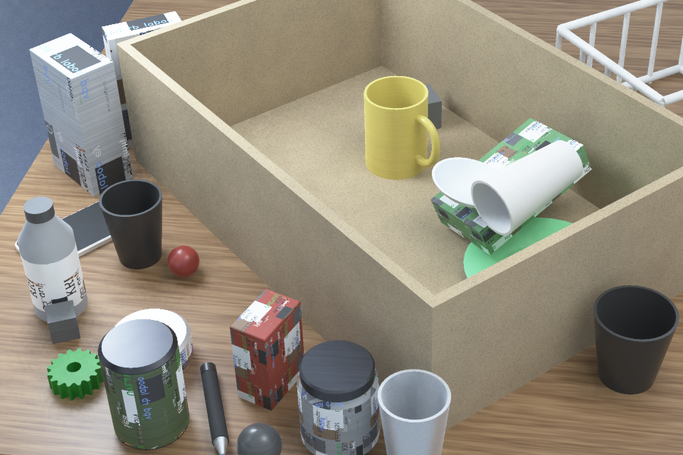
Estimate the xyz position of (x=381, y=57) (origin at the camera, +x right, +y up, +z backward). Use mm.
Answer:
(57, 240, -1706)

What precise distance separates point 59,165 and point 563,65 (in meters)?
0.640

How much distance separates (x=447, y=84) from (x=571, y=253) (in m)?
0.506

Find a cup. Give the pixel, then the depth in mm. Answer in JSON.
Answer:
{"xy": [135, 229], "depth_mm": 1333}

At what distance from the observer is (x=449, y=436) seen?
3.814 feet

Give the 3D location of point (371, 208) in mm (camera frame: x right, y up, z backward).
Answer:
(35, 23, -1449)

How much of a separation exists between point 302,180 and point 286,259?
240mm

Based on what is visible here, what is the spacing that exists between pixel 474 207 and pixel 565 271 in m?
0.214

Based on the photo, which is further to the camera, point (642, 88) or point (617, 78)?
point (617, 78)

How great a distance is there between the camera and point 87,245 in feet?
4.598

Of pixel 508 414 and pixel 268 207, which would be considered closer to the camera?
pixel 508 414

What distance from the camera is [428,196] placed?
4.805 ft

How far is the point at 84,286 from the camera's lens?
1.319m

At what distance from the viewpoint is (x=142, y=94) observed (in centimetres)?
144.0

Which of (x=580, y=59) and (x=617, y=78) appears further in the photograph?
(x=617, y=78)

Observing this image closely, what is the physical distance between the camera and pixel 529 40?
142.2 centimetres

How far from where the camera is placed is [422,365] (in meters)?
1.112

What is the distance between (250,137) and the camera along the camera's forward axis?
1.579 m
